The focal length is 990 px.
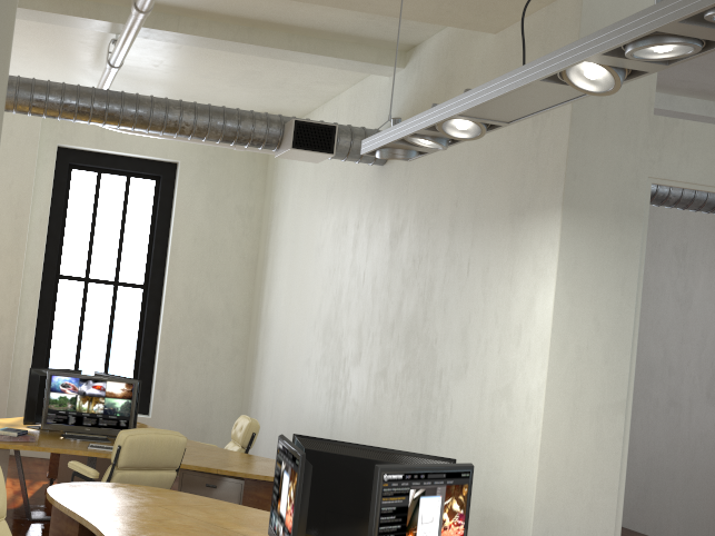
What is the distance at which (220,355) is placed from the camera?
12.7m

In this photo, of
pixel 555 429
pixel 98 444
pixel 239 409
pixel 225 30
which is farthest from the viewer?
pixel 239 409

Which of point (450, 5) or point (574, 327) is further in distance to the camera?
point (450, 5)

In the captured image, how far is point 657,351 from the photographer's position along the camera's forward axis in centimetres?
1310

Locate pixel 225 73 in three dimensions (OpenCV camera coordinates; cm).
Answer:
(-134, -199, 1011)

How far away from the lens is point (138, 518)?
5053mm

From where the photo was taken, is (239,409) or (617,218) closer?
(617,218)

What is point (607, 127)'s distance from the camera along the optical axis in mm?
6570

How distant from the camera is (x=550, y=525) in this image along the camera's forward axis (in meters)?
6.31

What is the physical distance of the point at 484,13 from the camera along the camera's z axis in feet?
23.4

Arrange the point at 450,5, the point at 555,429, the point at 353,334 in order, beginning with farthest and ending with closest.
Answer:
the point at 353,334, the point at 450,5, the point at 555,429

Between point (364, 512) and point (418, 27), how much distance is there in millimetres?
4716

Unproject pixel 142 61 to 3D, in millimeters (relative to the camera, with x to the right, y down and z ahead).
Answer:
(-2143, -2097, 9818)

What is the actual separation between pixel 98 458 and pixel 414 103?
4473 mm

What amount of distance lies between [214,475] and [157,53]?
4206 millimetres

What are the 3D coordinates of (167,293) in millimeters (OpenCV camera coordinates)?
(-2398, 317, 12431)

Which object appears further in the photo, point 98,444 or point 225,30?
point 225,30

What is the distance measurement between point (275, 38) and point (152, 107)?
1.22m

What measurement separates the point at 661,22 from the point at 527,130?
3.47 meters

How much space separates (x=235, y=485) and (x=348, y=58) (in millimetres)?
3819

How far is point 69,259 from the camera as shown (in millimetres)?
19465

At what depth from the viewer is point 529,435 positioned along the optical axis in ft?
21.1

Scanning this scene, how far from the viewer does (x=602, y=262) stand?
651 centimetres
